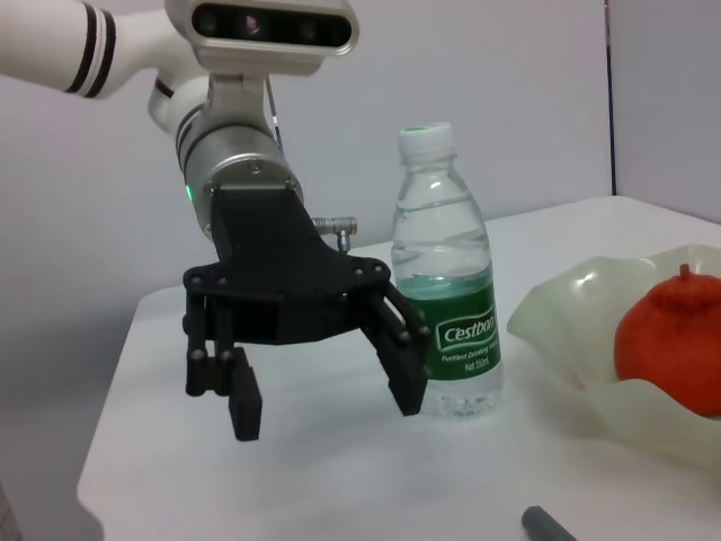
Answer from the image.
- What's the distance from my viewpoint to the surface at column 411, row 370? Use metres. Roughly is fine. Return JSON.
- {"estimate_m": 0.28}
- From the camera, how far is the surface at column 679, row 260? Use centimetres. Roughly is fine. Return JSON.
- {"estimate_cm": 48}
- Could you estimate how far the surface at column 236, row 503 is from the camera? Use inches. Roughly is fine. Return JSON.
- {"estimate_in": 15}
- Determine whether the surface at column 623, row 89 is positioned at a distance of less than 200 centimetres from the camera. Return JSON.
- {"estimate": true}
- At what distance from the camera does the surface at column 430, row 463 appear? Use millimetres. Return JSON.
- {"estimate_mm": 383}
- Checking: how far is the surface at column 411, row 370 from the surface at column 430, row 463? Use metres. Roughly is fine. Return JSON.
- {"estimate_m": 0.13}
